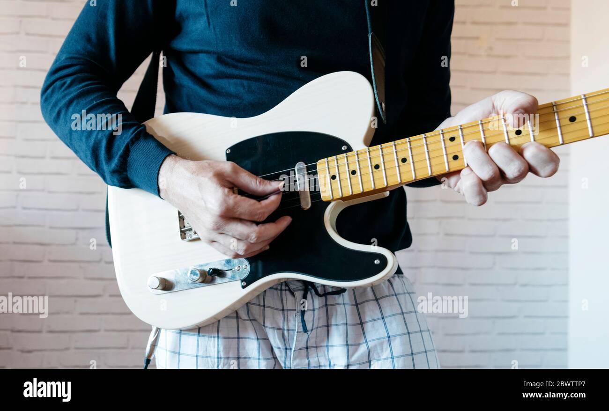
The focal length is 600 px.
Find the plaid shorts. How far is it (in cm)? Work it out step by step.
Position in the image: (311, 330)
Edge pixels: (158, 344), (426, 323)
Size in the image = sqrt((426 - 158)**2 + (344 - 323)**2) = 269 px
Physical size ~ 39.2 cm
Distance from the camera = focal length * physical size / size in the image = 600 * 39.2 / 269 = 87.4 cm
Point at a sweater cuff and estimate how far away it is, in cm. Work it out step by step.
Position in the image: (146, 162)
Edge pixels: (143, 189), (149, 135)
Size in the image = sqrt((149 - 143)**2 + (189 - 135)**2) = 54 px
Physical size ~ 7.6 cm
Distance from the camera = focal length * physical size / size in the image = 600 * 7.6 / 54 = 84.4 cm
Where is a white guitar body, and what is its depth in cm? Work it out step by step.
Position in the image: (213, 140)
Edge pixels: (123, 296), (371, 91)
Size in the image = sqrt((371 - 123)**2 + (296 - 91)**2) = 322 px
Physical size ~ 45.5 cm
Distance from the camera = focal length * physical size / size in the image = 600 * 45.5 / 322 = 84.8 cm
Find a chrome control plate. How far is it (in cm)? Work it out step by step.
Position in the image: (186, 283)
Edge pixels: (146, 286), (249, 267)
Size in the image = sqrt((249 - 146)**2 + (286 - 267)**2) = 105 px
Physical size ~ 14.5 cm
Distance from the camera = focal length * physical size / size in the image = 600 * 14.5 / 105 = 82.9 cm
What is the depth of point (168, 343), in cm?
86.9
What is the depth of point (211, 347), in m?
0.85
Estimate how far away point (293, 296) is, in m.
0.87
